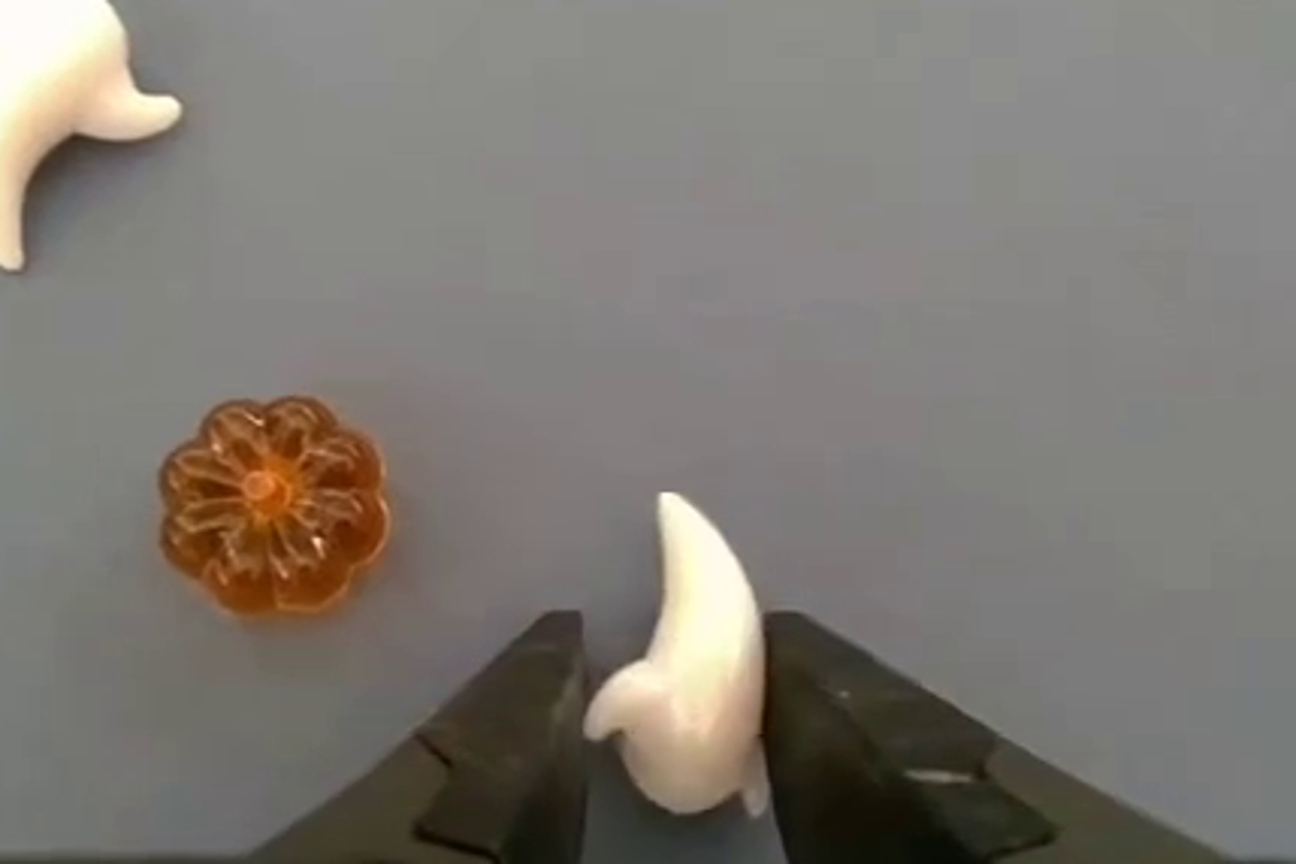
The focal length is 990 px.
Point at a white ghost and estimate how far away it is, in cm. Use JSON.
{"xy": [690, 696], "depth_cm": 9.4}
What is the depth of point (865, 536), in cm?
11.4
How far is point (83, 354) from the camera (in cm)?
10.6
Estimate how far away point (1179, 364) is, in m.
0.123
